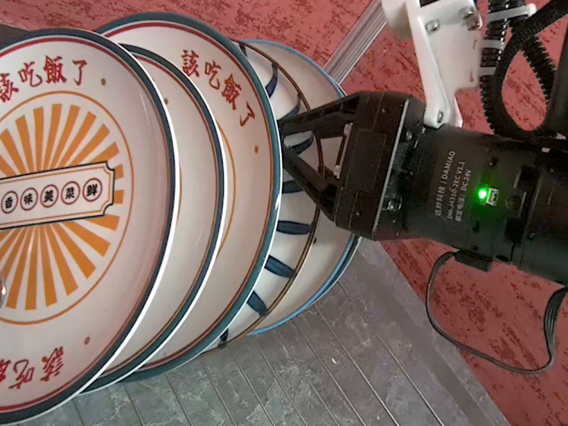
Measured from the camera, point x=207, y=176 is 23.8 centimeters away.
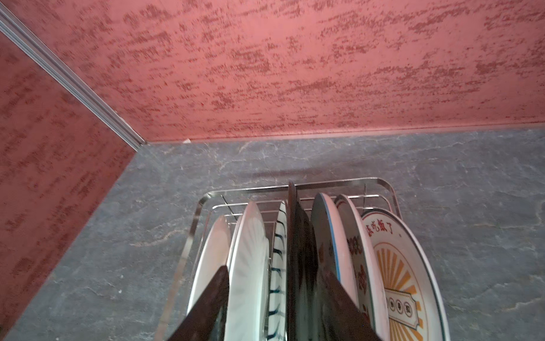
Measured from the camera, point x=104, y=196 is 66.2 centimeters away.
